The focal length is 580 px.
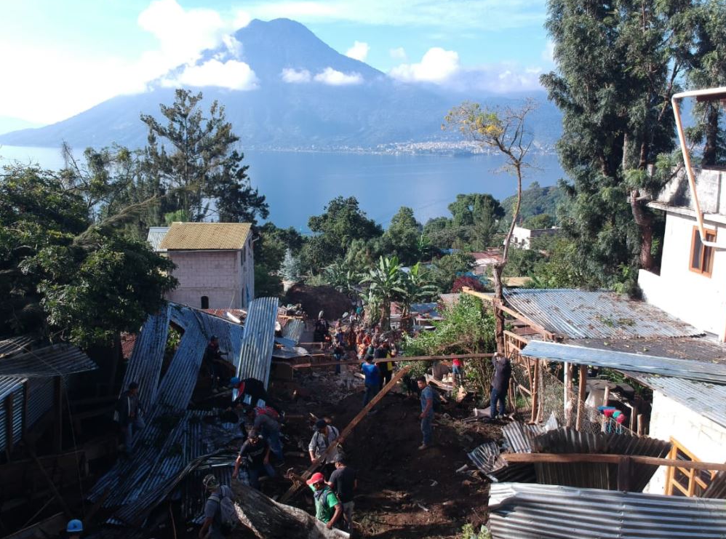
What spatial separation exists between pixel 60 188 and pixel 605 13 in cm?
1616

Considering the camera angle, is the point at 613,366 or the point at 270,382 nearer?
the point at 613,366

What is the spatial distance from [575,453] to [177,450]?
5.84 meters

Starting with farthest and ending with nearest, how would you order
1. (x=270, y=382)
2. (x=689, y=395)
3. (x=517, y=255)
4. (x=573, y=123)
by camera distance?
(x=517, y=255), (x=573, y=123), (x=270, y=382), (x=689, y=395)

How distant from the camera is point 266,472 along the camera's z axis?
7.72 metres

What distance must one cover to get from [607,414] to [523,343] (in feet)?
6.66

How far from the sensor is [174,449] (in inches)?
348

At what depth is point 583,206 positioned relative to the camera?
718 inches

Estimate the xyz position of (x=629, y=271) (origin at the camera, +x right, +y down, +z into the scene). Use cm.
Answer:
(775, 6, 1708)

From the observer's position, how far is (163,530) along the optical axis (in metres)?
7.48

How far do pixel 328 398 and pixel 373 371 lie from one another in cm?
287

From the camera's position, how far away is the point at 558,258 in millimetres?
24857

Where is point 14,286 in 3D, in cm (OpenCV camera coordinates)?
(-553, 28, 921)

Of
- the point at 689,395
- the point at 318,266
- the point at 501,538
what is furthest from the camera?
the point at 318,266

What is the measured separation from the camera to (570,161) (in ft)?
61.9

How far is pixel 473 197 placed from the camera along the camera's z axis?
231 feet

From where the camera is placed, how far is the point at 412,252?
4628 centimetres

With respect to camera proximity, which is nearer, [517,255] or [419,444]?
[419,444]

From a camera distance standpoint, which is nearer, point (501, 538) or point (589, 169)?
point (501, 538)

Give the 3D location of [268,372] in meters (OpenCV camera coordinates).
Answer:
(-1.81, 1.98, 11.27)

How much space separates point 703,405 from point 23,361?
8513 millimetres

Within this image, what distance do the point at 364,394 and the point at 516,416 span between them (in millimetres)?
2940

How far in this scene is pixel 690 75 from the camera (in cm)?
1556
